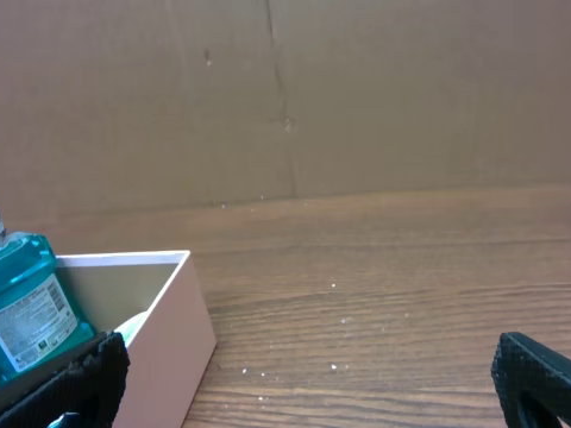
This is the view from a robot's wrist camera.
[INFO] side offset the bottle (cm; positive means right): -22.4
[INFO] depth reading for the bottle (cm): 28.0
